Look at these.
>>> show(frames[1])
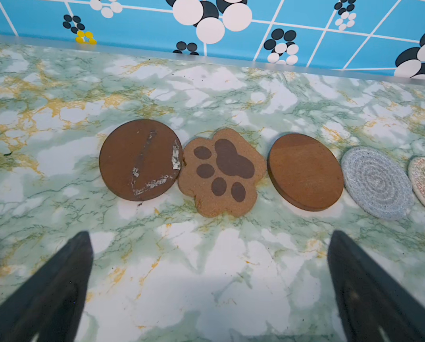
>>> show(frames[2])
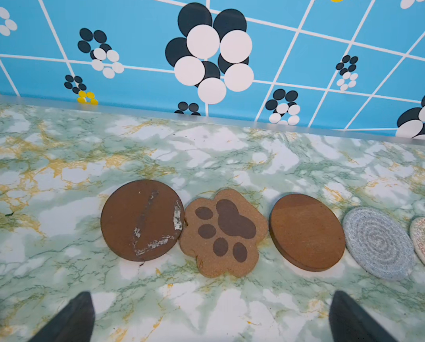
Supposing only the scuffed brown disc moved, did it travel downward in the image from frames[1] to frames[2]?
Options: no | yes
yes
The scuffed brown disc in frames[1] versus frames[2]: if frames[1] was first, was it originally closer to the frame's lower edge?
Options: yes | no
no
